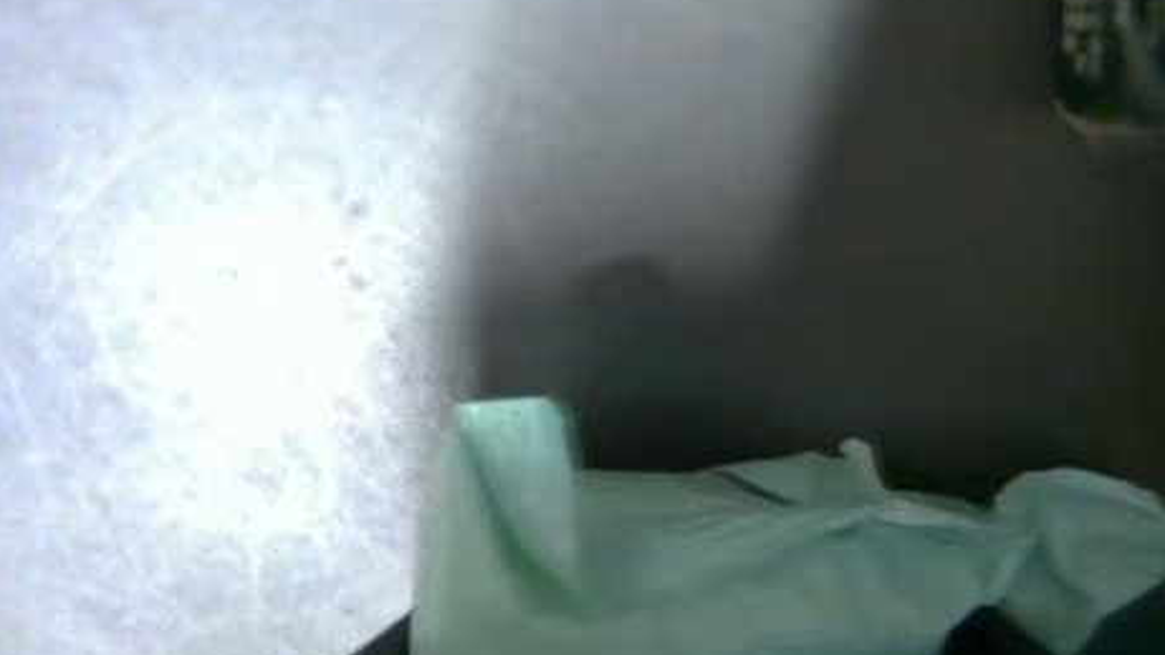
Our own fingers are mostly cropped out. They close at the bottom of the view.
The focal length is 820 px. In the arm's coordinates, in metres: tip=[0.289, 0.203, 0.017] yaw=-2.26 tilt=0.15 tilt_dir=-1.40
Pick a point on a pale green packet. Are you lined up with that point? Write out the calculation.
Pale green packet: pixel (708, 636)
Spot straight below the gripper: (678, 648)
Error right in the picture ≈ 0.001 m
Error up in the picture ≈ 0.016 m
Picture right, in the arm's axes = (cos(yaw), sin(yaw)) = (cos(-2.26), sin(-2.26)) = (-0.636, -0.772)
Picture up, in the arm's axes = (-sin(yaw), cos(yaw)) = (0.772, -0.636)
Move = error right × picture right + error up × picture up = 0.001 × (-0.636, -0.772) + 0.016 × (0.772, -0.636) = (0.012, -0.011) m
Goal = tip + move = (0.289, 0.203) + (0.012, -0.011) = (0.301, 0.192) m
Length of the move = √(0.012² + (-0.011)²) = 0.016 m
Lined up (within 0.02 m)? 0.016 < 0.02, so yes
